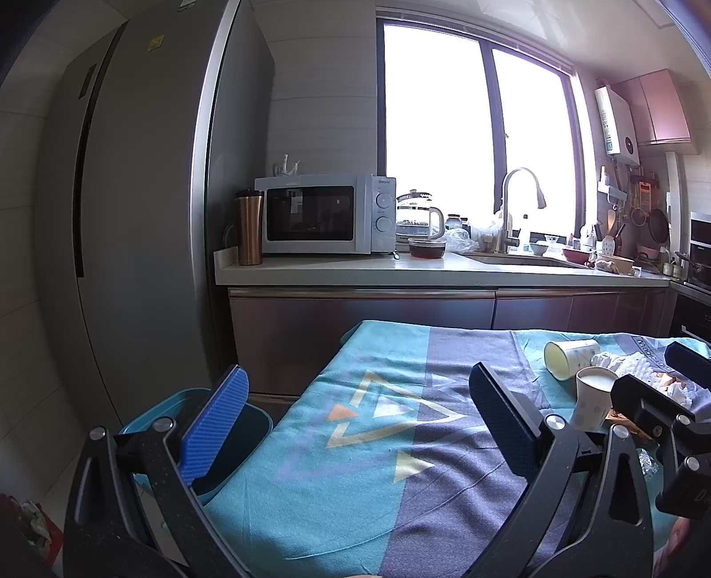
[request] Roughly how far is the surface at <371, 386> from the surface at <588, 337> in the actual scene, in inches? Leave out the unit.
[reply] 18.1
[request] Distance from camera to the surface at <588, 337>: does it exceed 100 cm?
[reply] nope
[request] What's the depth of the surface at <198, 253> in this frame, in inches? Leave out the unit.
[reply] 22.3
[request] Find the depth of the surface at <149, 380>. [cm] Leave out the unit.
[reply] 59.9
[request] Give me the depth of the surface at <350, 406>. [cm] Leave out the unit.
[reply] 28.2
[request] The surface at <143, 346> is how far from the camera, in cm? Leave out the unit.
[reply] 57.4
